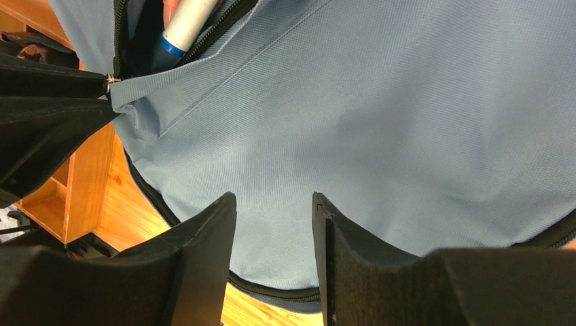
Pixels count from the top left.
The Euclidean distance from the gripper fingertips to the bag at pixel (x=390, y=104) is 7.9 centimeters.
